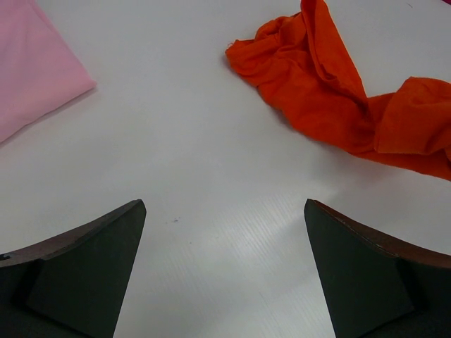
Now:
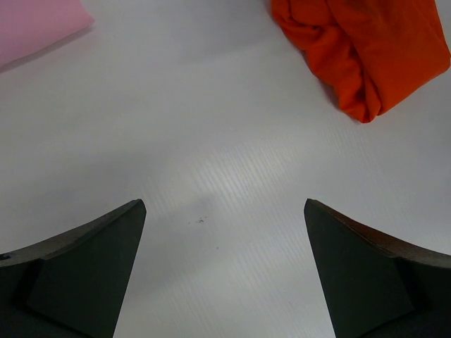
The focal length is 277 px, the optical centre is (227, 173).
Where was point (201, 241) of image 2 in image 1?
[176, 238]
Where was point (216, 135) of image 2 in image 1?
[187, 153]
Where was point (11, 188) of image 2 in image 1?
[33, 202]
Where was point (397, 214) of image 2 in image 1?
[357, 209]
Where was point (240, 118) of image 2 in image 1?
[206, 140]
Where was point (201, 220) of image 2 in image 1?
[176, 220]
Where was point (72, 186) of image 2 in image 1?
[76, 198]
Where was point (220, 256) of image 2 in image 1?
[192, 250]
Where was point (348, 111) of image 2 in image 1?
[296, 126]
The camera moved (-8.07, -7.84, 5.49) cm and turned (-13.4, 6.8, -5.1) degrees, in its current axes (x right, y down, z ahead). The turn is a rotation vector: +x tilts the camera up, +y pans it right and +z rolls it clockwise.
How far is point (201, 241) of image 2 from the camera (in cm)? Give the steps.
Match in image 1: (176, 238)
Lens distortion: small
With the camera's turn undone = (176, 238) rotated by (13.4, -6.8, 5.1) degrees = (140, 167)
Shift in y = 167 - 241 = -74 px
Pixels from centre = 167 - 173 = -6 px
Depth = (focal length × move down - pixels from centre × move ahead) / shift = (277 × (-7.84) - (-6) × 5.49) / (-74) = (-2171.68 - (-32.94)) / (-74) = -2138.74 / (-74) = 28.9 cm
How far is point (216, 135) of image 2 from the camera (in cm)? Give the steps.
Match in image 1: (187, 153)
Lens distortion: small
With the camera's turn undone = (187, 153) rotated by (13.4, -6.8, 5.1) degrees = (155, 79)
Shift in x = 155 - 216 = -61 px
Pixels from centre = 155 - 227 = -72 px
Depth = (focal length × move right - pixels from centre × move ahead) / shift = (277 × (-8.07) - (-72) × 5.49) / (-61) = (-2235.39 - (-395.28)) / (-61) = -1840.11 / (-61) = 30.2 cm
